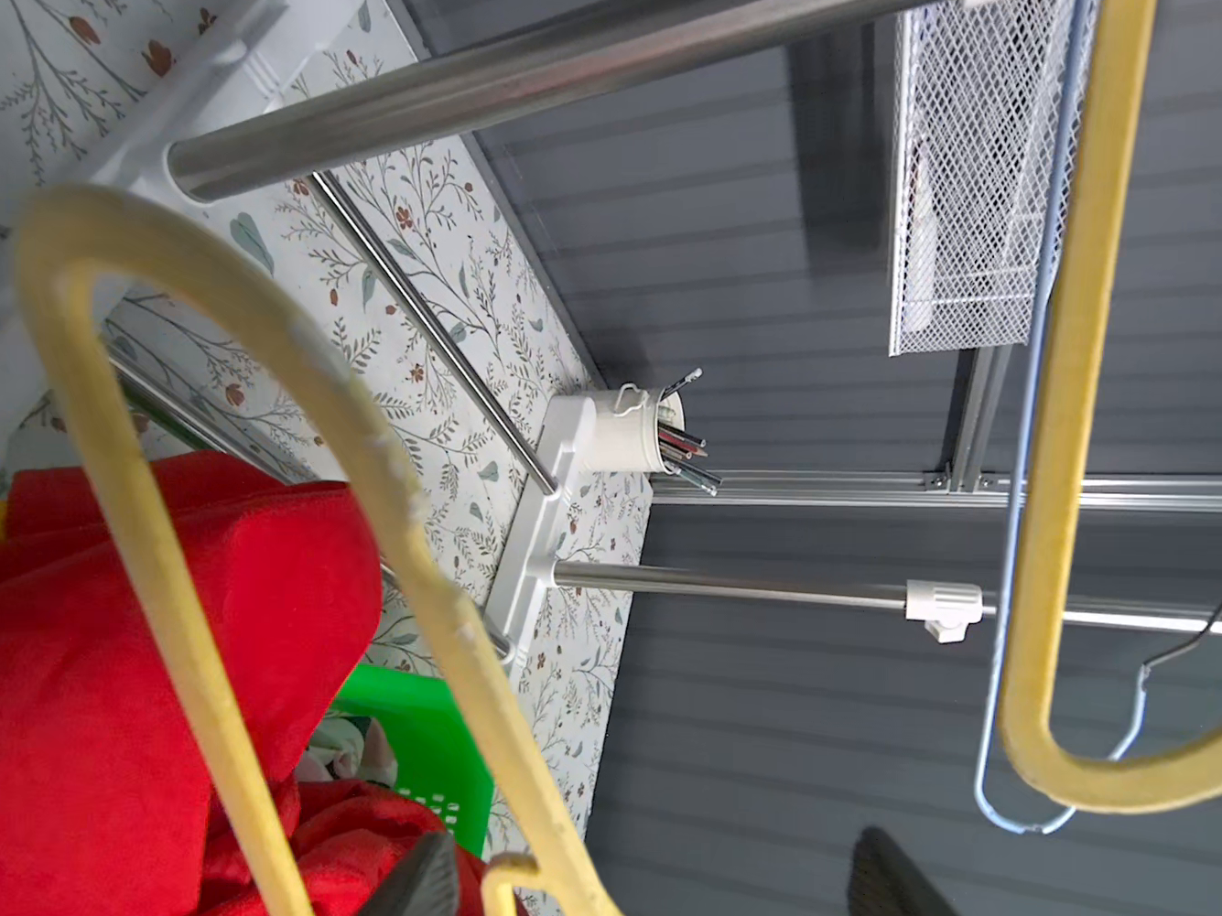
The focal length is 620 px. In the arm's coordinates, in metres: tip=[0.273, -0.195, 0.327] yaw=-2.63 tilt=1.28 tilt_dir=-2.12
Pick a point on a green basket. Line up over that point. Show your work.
Green basket: at (409, 702)
Where the gripper would land: (233, 783)
Error right in the image ≈ 0.194 m
Error up in the image ≈ -0.045 m (measured parallel to the ground, though from here the point appears above the landing spot)
Image right, in the arm's axes = (cos(yaw), sin(yaw)) = (cos(-2.63), sin(-2.63)) = (-0.872, -0.490)
Image up, in the arm's axes = (-sin(yaw), cos(yaw)) = (0.490, -0.872)
Move = error right × image right + error up × image up = 0.194 × (-0.872, -0.490) + (-0.045) × (0.490, -0.872) = (-0.191, -0.056) m
New position = tip + move = (0.273, -0.195) + (-0.191, -0.056) = (0.082, -0.251) m
Length of the move = √((-0.191)² + (-0.056)²) = 0.199 m
Lined up already (within 0.02 m)? 0.199 ≥ 0.02, so no
